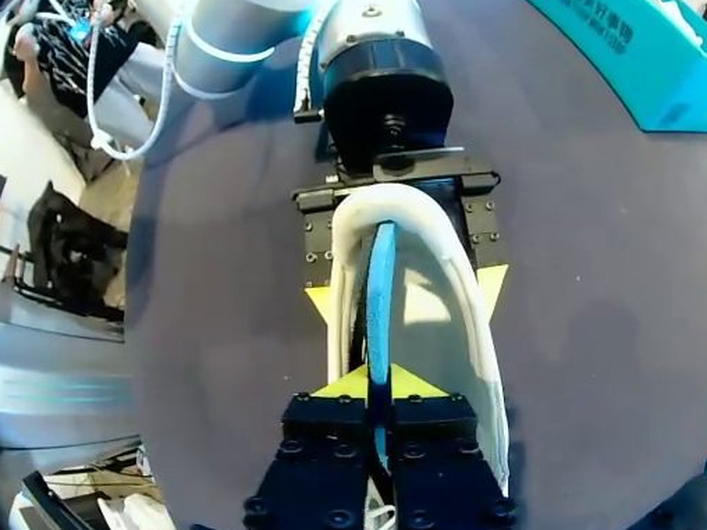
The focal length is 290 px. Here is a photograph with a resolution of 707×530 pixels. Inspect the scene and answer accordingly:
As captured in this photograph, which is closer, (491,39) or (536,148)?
(536,148)

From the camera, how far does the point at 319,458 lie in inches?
2.60

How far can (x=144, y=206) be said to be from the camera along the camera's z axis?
1.012ft

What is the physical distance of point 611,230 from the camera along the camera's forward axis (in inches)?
6.85

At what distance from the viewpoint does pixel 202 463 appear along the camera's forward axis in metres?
0.21

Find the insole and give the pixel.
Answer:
(379, 278)

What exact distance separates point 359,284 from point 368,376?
0.04 meters

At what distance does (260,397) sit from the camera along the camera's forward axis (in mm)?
214

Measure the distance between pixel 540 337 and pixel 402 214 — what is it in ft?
0.52

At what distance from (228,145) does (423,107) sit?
24.7cm

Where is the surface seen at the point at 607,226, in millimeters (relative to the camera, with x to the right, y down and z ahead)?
(211, -32, 176)

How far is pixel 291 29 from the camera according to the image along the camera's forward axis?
0.20m

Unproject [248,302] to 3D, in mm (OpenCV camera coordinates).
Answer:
(-89, 32, 236)

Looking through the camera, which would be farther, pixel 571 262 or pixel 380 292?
pixel 571 262

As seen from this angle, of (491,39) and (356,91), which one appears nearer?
(356,91)

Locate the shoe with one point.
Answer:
(466,320)

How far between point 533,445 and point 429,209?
195mm

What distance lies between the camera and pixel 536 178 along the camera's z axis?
0.661ft

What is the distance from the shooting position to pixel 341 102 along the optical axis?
0.12 m
